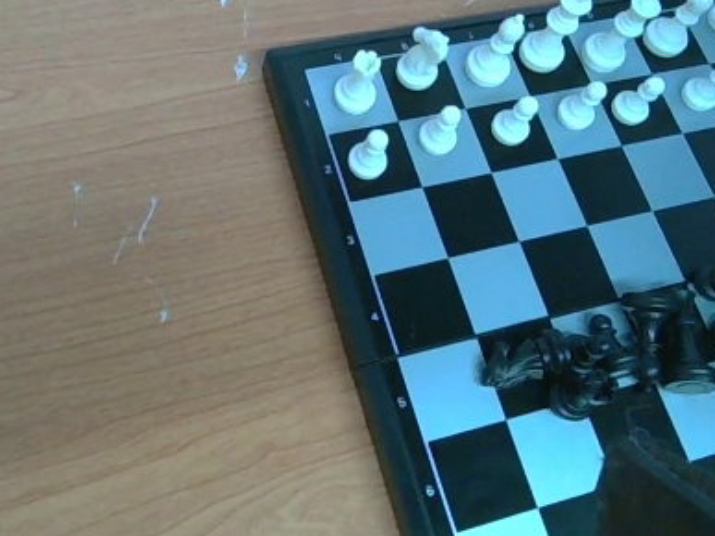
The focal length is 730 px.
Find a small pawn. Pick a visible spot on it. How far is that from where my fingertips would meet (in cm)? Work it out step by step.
Where the fingertips would meet: pixel (264, 487), depth ~ 9.5 cm
Small pawn: pixel (632, 104), depth ~ 31.2 cm
Ahead = object depth - fingertip depth = 31.2 - 9.5 = 21.7 cm
Right of the fingertips ~ 16.2 cm
Down from the fingertips ~ -8.8 cm
Total distance = sqrt(ahead**2 + right**2 + down**2) = sqrt(21.7**2 + 16.2**2 + (-8.8)**2) = 28.5 cm
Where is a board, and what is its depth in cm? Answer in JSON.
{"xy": [477, 246], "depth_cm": 28.8}
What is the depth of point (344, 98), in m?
0.303
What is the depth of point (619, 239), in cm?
29.5
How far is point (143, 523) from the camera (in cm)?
25.4
